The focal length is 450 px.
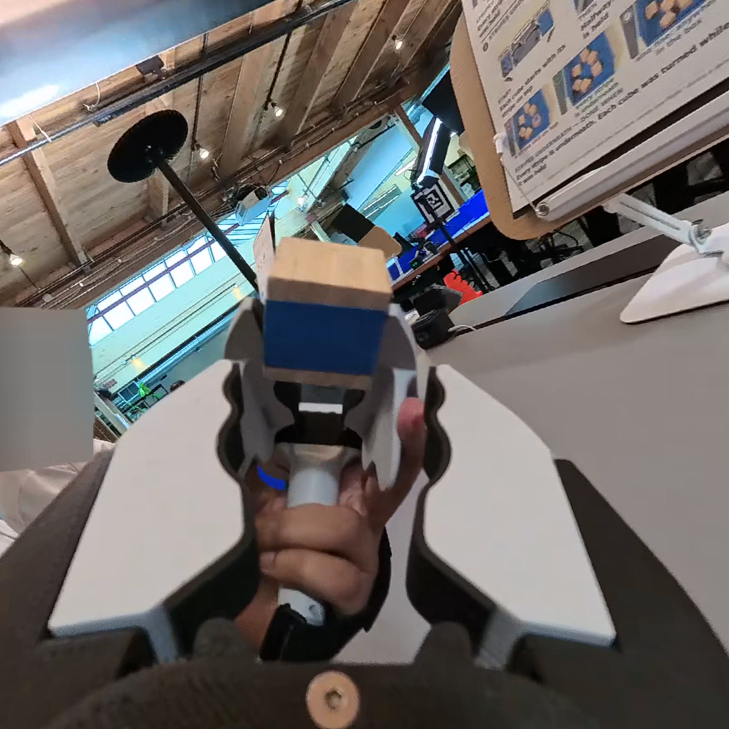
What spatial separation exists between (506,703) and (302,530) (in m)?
0.148

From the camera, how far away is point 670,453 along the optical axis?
0.276 m

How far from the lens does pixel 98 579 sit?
0.204 feet

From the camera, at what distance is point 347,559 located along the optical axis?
0.191m

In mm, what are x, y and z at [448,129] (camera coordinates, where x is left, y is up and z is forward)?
(-381, 1099, 2236)

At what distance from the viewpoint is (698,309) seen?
39.9 centimetres

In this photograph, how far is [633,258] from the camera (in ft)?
1.969

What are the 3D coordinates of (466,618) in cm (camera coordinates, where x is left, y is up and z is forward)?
(-1.5, -3.9, 6.8)

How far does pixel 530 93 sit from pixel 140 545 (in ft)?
1.542

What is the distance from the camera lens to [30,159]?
3630mm

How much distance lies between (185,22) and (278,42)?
111.03 inches

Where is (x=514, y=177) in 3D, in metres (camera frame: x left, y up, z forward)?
(-0.137, 0.172, 0.444)

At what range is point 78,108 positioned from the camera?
11.971ft

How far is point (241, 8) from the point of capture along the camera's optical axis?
8.400ft

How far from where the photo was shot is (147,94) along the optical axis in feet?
11.598

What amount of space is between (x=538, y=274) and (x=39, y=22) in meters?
2.688
